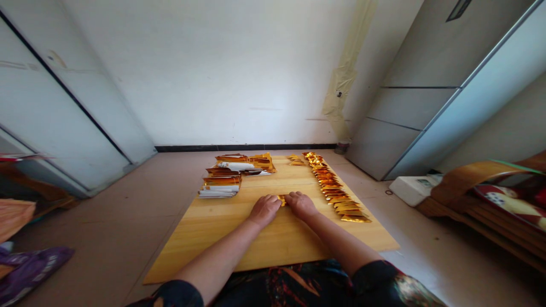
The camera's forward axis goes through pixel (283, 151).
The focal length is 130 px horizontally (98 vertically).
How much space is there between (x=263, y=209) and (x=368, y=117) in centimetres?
160.1

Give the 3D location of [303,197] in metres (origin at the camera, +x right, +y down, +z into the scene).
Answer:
(0.064, 0.196, 0.434)

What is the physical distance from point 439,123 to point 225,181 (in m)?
1.458

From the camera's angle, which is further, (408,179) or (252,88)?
(252,88)

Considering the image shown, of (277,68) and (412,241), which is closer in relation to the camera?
(412,241)

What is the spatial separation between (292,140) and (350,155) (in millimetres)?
819

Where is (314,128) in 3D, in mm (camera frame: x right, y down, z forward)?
(421, -412, 1819)

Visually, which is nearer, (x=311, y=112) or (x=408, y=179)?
(x=408, y=179)

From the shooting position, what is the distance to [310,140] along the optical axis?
1930mm

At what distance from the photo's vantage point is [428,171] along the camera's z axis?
1.421 meters

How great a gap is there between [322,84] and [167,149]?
2.202 metres

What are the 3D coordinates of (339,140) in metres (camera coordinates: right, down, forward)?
(0.813, -0.219, 1.945)

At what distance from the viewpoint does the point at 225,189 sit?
0.454 meters

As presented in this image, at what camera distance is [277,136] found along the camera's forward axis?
5.905 feet

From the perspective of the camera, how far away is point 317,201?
48.6 centimetres

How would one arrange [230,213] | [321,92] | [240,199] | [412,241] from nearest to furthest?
[230,213]
[240,199]
[412,241]
[321,92]

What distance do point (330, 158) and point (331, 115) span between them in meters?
0.773

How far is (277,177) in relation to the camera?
61.1cm

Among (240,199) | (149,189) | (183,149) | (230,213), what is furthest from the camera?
(183,149)

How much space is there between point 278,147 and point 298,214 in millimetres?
1639

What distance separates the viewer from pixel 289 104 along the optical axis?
162.5 cm

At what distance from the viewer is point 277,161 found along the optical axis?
74.2 cm

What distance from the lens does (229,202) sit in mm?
465
